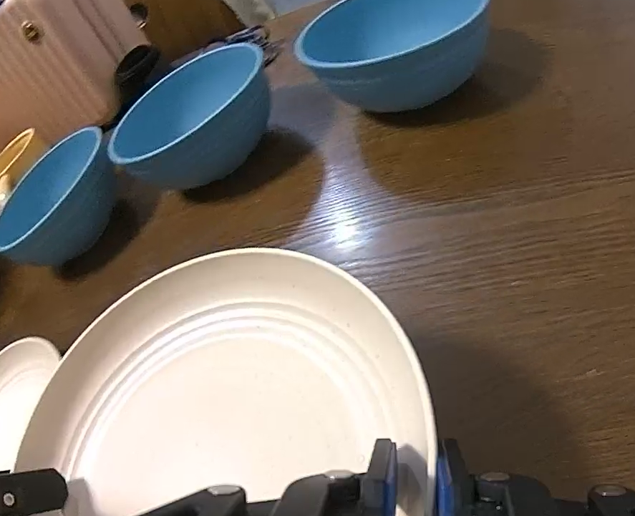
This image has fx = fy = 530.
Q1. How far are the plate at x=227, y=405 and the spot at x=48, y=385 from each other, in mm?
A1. 89 mm.

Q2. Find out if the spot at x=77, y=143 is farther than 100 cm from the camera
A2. No.

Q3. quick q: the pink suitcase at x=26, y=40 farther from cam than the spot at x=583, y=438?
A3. Yes.

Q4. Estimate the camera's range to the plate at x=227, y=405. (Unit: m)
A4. 0.192 m.

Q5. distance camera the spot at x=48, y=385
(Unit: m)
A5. 0.210 m.

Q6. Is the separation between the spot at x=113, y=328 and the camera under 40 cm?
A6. Yes.

